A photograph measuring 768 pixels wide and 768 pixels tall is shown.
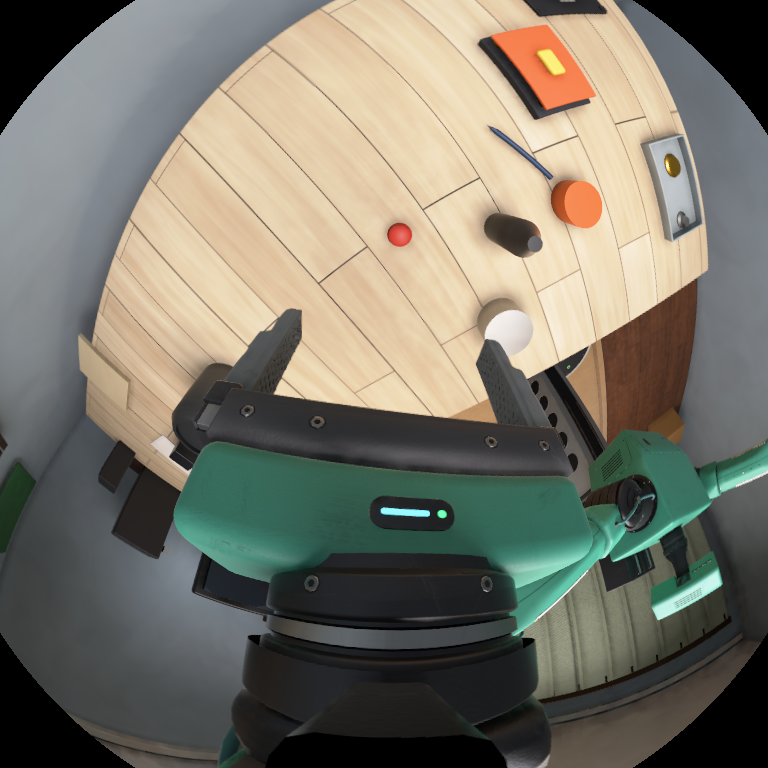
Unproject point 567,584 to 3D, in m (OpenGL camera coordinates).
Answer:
(0.278, -0.304, -0.273)

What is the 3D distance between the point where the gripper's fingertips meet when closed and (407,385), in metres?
0.50

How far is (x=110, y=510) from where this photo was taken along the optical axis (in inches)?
41.03

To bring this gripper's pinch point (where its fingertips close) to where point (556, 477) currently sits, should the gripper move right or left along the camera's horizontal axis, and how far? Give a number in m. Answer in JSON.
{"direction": "right", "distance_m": 0.046}

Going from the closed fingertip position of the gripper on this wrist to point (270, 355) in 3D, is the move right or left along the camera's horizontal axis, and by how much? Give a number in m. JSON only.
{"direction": "left", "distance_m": 0.056}

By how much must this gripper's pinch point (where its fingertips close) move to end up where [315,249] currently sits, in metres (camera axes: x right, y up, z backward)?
(-0.132, 0.220, -0.295)

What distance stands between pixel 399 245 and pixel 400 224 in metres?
0.04

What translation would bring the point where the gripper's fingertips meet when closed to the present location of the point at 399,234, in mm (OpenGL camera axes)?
(20, 222, -253)

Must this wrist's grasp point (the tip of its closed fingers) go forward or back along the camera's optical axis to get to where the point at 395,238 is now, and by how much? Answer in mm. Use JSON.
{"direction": "forward", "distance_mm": 258}

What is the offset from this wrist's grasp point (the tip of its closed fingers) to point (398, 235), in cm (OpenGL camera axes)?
(1.8, 22.1, -25.5)

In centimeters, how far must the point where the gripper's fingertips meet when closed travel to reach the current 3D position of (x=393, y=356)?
44.4

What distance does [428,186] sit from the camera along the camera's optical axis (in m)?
0.38

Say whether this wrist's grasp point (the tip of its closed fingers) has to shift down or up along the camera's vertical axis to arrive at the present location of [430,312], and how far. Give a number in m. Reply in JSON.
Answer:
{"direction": "up", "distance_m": 0.115}

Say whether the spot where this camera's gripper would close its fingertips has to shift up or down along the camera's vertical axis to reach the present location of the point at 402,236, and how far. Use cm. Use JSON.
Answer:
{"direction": "up", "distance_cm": 21.9}

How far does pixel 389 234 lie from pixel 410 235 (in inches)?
1.40

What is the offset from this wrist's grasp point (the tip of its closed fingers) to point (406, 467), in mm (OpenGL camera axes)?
(0, -49, 95)

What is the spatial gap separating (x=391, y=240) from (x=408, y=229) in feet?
0.11

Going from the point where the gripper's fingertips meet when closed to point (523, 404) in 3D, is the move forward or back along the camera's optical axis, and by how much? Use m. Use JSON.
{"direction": "back", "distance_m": 0.047}

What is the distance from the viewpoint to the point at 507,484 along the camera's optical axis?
65 millimetres

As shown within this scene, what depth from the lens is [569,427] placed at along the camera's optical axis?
0.79m
